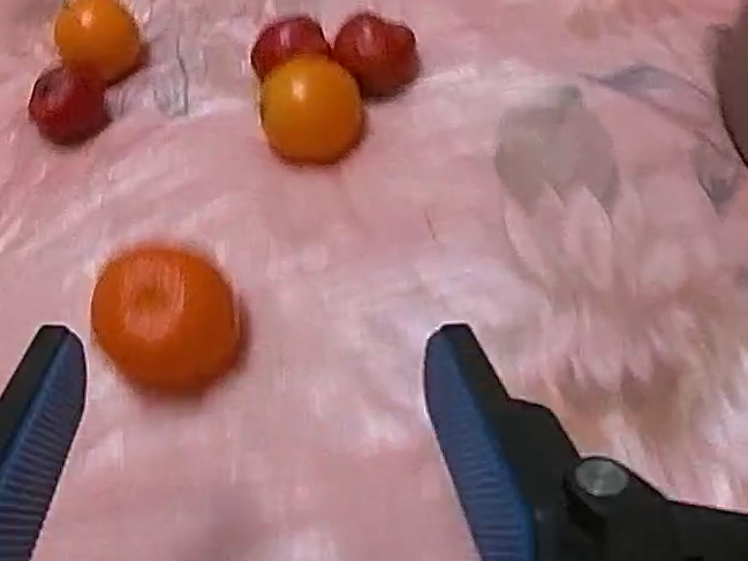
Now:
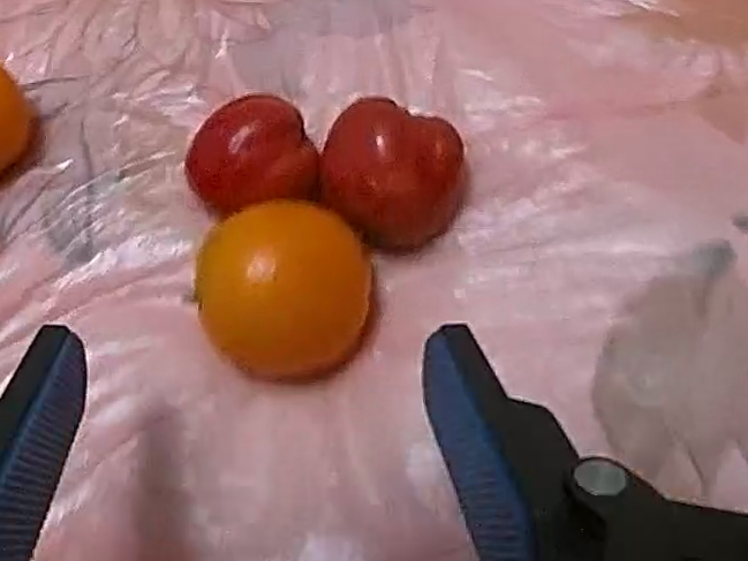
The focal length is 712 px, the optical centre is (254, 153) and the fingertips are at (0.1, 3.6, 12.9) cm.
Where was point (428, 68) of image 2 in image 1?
[397, 7]
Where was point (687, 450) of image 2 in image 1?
[552, 186]
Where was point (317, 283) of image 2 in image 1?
[330, 99]
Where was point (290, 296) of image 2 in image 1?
[315, 105]
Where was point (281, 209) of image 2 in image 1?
[310, 59]
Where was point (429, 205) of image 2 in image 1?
[395, 65]
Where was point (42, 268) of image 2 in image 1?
[154, 119]
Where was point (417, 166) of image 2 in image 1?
[388, 44]
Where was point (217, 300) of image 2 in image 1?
[273, 108]
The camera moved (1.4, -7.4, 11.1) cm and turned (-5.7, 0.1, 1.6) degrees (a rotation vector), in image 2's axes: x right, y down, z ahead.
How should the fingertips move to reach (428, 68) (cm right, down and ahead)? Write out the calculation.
Match in image 1: (397, 7)
Lens distortion: small
Without the rotation = (397, 7) rotated by (5.7, -0.1, -1.6) degrees = (394, -73)
Parallax in y = -73 - 68 = -141 px
Pixels from centre = -73 - 153 = -226 px
Depth = (focal length * move down - pixels from centre * move ahead) / parallax = (712 * (-7.4) - (-226) * 11.1) / (-141) = (-5268.8 - (-2508.6)) / (-141) = -2760.2 / (-141) = 19.6 cm
Right of the camera = (x - centre x) * depth / focal length = (428 - 254) * 19.6 / 712 = 4.8 cm
Down from the camera = (y - centre y) * depth / focal length = (68 - 153) * 19.6 / 712 = -2.3 cm
Offset = (right, down, depth) - fingertips = (4.8, -2.3, 19.6) - (0.1, 3.6, 12.9) = (4.7, -5.9, 6.7) cm
Between the fingers? no
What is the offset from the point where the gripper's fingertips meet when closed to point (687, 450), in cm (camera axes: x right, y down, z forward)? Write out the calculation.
Match in image 1: (552, 186)
Lens distortion: too large to triangulate
Depth ≈ 11.4 cm
Right of the camera ≈ 8.7 cm
Down from the camera ≈ 6.0 cm
Offset = (right, down, depth) - fingertips = (8.7, 6.0, 11.4) - (0.1, 3.6, 12.9) = (8.6, 2.4, -1.5) cm
Between the fingers? no
